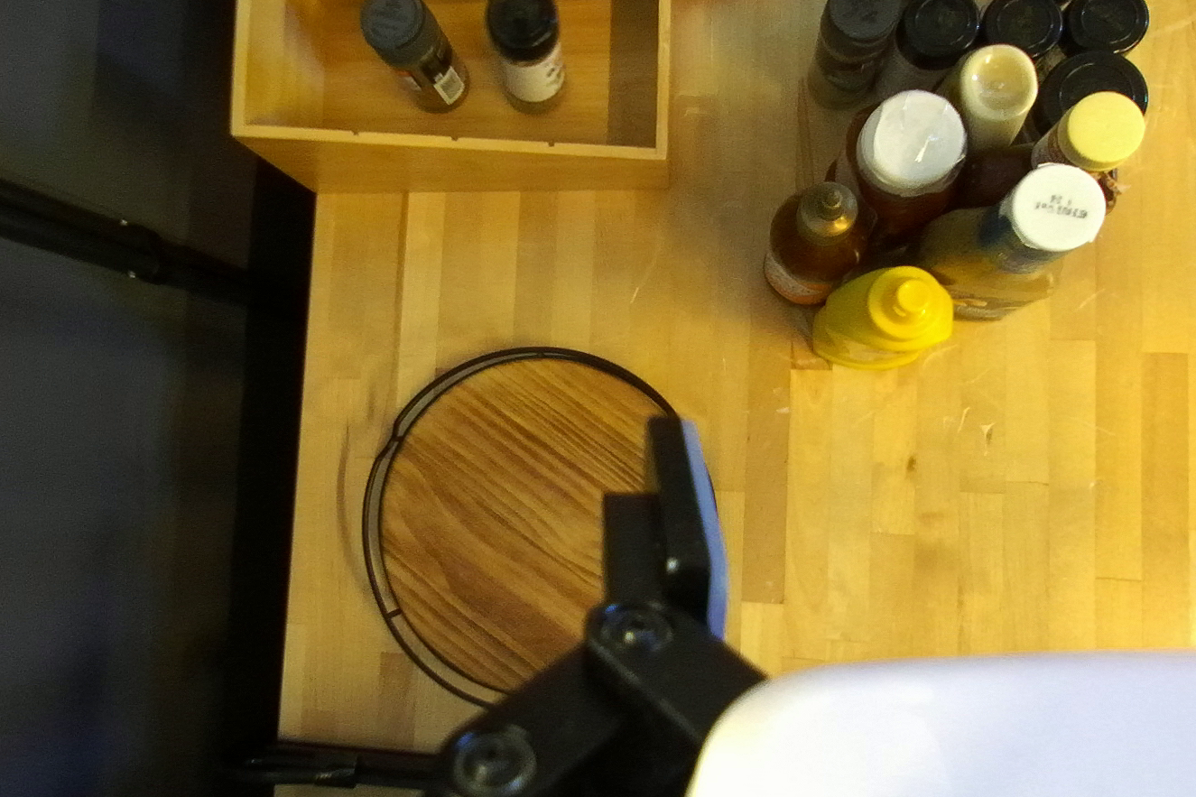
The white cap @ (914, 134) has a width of 5.6 centimeters.
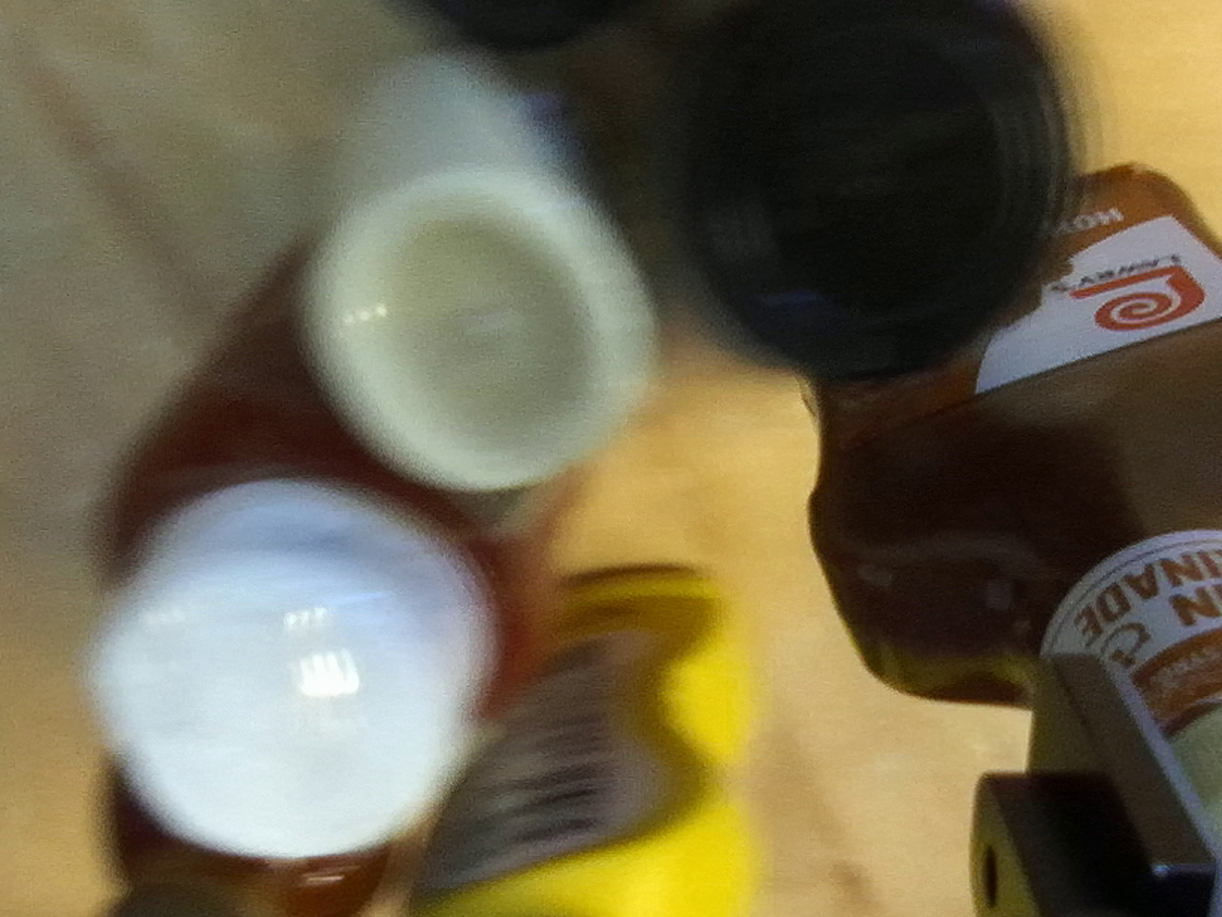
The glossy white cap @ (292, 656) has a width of 5.2 centimeters.
